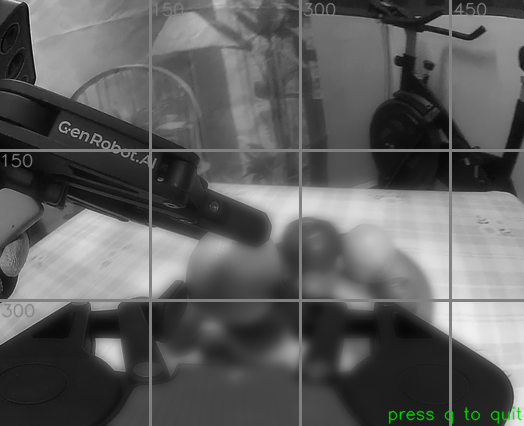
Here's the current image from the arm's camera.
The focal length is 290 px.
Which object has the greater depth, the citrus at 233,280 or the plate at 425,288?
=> the plate
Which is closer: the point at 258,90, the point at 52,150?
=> the point at 52,150
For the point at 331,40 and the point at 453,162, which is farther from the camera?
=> the point at 331,40
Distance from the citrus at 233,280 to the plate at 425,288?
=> 19.3 cm
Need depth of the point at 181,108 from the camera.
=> 75.5 cm
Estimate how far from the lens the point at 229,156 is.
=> 89.9 cm
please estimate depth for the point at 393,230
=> 35.6 cm
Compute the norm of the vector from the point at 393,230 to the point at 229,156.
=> 64.3 cm
